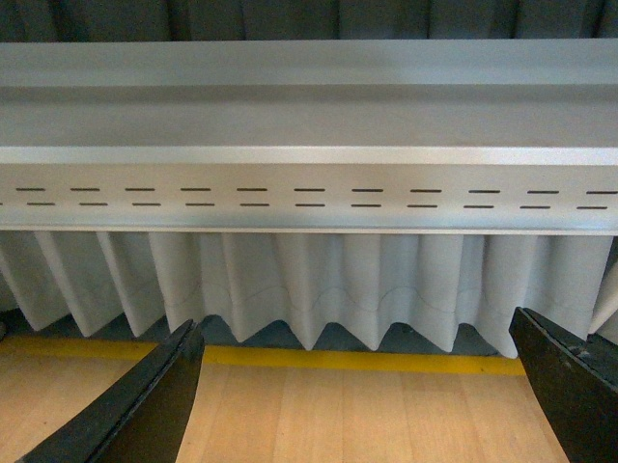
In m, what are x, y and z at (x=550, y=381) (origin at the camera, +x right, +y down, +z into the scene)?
(0.053, 0.032, 0.084)

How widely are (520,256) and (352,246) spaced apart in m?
0.293

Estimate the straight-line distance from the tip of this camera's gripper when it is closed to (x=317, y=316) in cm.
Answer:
70.2

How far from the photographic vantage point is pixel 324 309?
798 millimetres

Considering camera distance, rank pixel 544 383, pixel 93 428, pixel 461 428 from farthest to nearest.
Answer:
pixel 461 428 → pixel 544 383 → pixel 93 428

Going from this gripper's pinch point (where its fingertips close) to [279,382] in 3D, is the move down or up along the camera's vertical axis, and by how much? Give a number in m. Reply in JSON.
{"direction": "down", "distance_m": 0.259}

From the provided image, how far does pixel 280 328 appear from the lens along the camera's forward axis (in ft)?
2.774

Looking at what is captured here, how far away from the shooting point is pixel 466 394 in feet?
2.343

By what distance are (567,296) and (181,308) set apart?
72.3cm

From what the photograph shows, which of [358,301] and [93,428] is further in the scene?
[358,301]

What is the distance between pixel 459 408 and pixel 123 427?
0.754 m

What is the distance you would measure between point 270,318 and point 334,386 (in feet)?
0.639

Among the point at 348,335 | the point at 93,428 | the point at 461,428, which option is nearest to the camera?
the point at 93,428

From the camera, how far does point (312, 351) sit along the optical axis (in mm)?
798

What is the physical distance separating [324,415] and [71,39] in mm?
774

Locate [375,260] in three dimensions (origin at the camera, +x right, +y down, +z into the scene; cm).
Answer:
(12.3, 4.6, 72.2)

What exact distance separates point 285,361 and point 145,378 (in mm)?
728

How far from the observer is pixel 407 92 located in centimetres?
55.6

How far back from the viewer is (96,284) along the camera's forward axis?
2.655ft

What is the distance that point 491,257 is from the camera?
717 millimetres

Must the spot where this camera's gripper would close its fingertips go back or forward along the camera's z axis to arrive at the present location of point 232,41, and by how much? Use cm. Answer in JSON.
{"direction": "forward", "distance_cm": 46.5}

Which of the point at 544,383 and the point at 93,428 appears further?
the point at 544,383

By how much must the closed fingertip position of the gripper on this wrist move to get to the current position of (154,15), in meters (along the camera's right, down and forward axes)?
(-0.247, -0.362, 0.486)

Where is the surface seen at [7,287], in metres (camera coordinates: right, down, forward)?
(-0.688, 0.118, 0.866)

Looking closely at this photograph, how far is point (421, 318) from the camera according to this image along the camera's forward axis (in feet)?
2.565

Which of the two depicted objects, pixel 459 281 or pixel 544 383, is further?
pixel 459 281

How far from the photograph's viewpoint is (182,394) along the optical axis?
3.41 inches
